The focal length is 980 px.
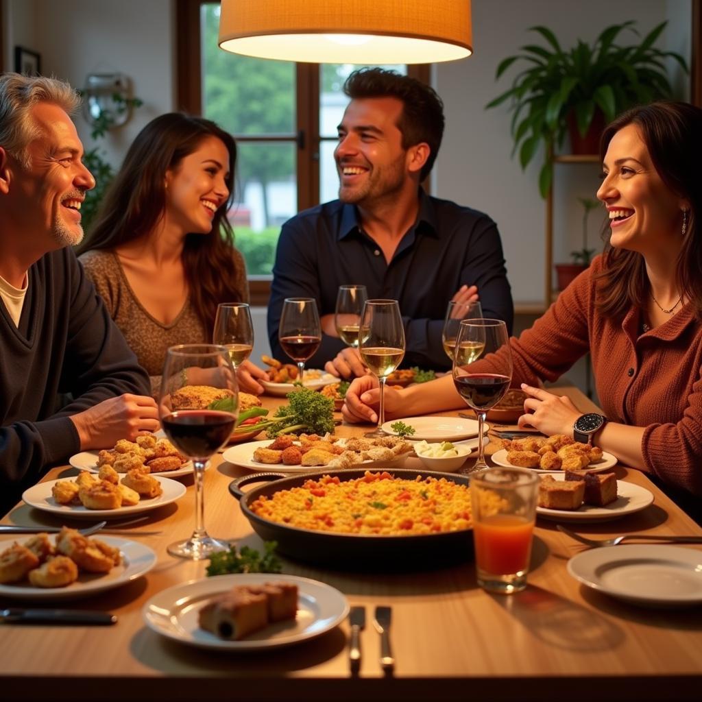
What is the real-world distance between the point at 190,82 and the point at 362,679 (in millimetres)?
5089

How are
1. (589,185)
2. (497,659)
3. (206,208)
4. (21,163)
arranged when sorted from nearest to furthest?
1. (497,659)
2. (21,163)
3. (206,208)
4. (589,185)

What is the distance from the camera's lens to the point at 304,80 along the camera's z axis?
219 inches

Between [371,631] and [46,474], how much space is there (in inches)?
34.5

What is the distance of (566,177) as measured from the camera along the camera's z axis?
5.41 m

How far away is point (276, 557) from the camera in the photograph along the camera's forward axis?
48.6 inches

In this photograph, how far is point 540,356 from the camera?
2502 mm

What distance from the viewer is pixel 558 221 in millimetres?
5457

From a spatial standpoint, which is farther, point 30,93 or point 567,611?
point 30,93

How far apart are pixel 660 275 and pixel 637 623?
1361mm

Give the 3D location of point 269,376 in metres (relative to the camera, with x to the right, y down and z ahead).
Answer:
(-0.21, 0.07, 2.57)

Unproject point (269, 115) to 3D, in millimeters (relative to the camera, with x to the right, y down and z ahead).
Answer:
(-466, -1350, 5645)

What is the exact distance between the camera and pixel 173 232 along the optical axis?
3.26 metres

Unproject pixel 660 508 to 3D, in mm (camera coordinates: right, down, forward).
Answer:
(479, 244, 1524)

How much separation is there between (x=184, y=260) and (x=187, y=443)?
6.94ft

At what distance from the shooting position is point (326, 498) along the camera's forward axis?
4.53ft

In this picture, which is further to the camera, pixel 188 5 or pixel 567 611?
pixel 188 5

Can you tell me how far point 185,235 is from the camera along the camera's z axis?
10.9 ft

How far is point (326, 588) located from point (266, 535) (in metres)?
0.17

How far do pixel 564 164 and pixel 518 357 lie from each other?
3192 mm

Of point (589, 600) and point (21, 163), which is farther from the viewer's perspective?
point (21, 163)

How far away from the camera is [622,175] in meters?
2.28

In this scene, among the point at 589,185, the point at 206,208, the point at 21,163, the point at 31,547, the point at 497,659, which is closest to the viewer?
the point at 497,659
